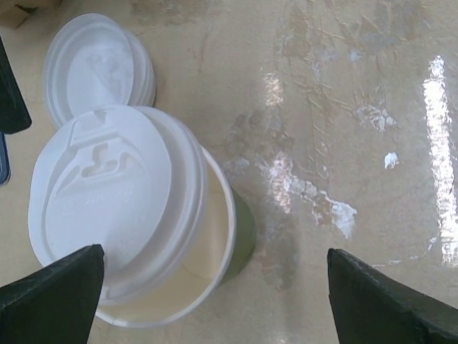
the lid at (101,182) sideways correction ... left: 47 millimeters
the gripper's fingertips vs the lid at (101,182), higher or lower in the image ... lower
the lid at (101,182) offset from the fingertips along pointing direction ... 31 millimeters
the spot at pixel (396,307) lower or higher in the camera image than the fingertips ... lower
